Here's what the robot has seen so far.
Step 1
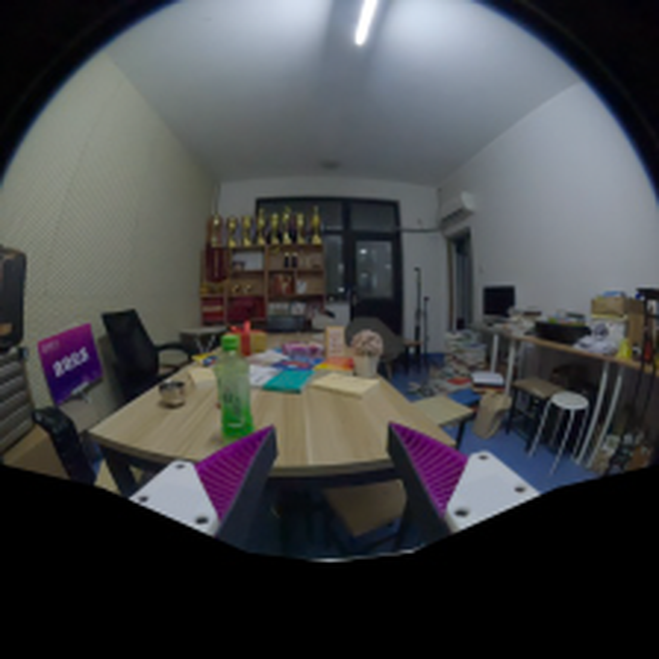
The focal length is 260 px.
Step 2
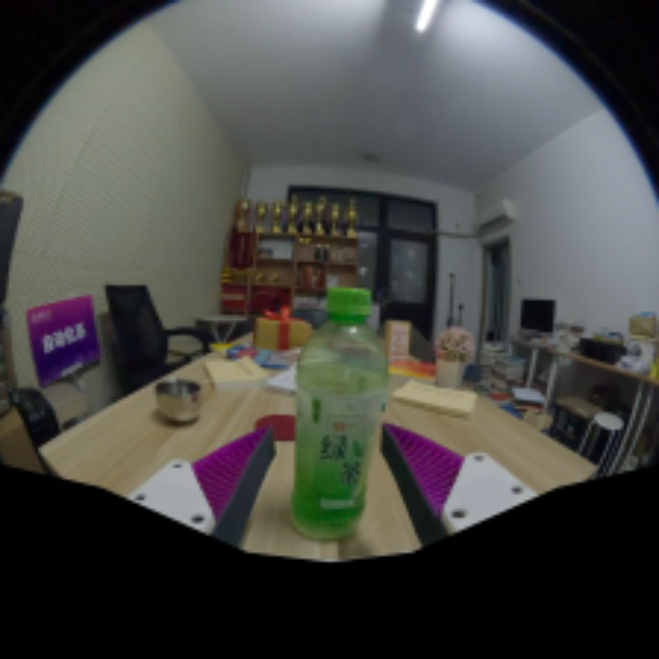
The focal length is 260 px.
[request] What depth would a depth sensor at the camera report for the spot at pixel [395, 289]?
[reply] 360 cm
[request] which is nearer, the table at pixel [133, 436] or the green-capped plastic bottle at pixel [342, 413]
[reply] The green-capped plastic bottle
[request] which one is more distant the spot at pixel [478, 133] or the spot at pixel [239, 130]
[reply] The spot at pixel [239, 130]
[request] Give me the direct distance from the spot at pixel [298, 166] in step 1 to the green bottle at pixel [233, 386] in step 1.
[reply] 374 cm
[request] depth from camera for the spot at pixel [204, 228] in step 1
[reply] 320 cm
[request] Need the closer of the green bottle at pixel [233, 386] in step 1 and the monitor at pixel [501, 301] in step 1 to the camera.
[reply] The green bottle
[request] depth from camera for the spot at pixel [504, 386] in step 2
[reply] 186 cm
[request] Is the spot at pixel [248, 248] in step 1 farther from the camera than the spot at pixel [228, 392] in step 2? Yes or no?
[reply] Yes
